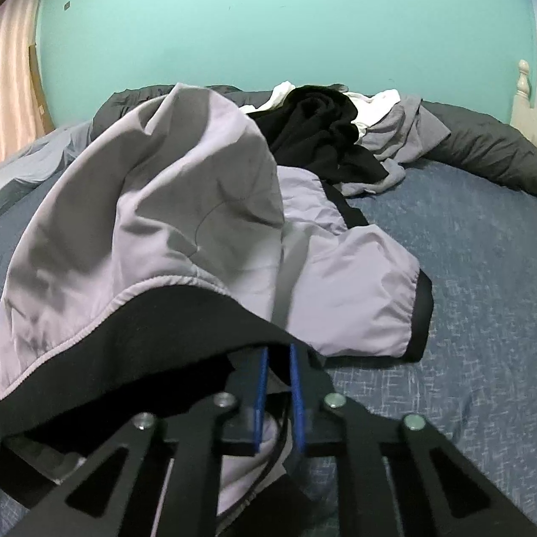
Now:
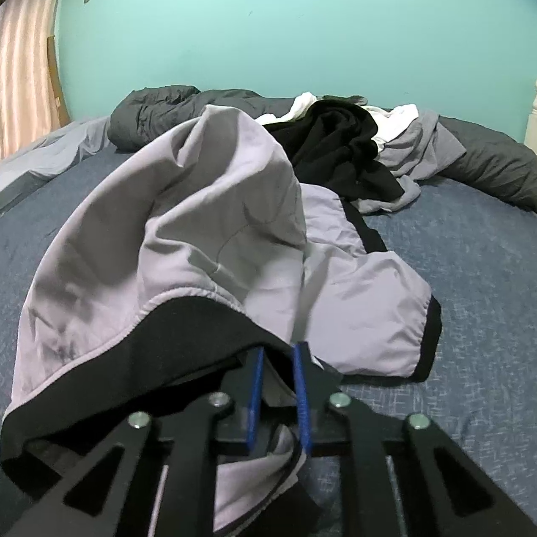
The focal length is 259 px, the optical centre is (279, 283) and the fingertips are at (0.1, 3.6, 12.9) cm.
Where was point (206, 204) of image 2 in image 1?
[180, 180]
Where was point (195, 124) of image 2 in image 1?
[164, 99]
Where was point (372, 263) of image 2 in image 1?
[353, 238]
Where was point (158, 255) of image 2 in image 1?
[133, 237]
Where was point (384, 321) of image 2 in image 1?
[369, 296]
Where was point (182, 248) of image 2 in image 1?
[159, 230]
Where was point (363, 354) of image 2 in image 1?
[347, 332]
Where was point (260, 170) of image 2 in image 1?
[232, 142]
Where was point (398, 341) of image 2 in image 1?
[386, 317]
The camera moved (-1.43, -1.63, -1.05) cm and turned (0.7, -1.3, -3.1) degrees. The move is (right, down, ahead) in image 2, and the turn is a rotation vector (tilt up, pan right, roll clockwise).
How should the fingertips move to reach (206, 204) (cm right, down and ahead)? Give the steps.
In image 1: (180, 180)
Lens distortion: too large to triangulate
Depth by eye: about 15.5 cm
Right of the camera: about -4.6 cm
Down from the camera: about -5.0 cm
From the fingertips = (right, down, depth) - fingertips = (-4.6, -5.0, 15.5) - (0.1, 3.6, 12.9) = (-4.7, -8.6, 2.6) cm
Would the fingertips close on that exact spot? no
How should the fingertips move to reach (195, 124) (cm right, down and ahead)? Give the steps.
In image 1: (164, 99)
Lens distortion: too large to triangulate
Depth by eye: about 15.8 cm
Right of the camera: about -6.2 cm
Down from the camera: about -11.8 cm
From the fingertips = (right, down, depth) - fingertips = (-6.2, -11.8, 15.8) - (0.1, 3.6, 12.9) = (-6.3, -15.4, 2.9) cm
Would the fingertips close on that exact spot? no
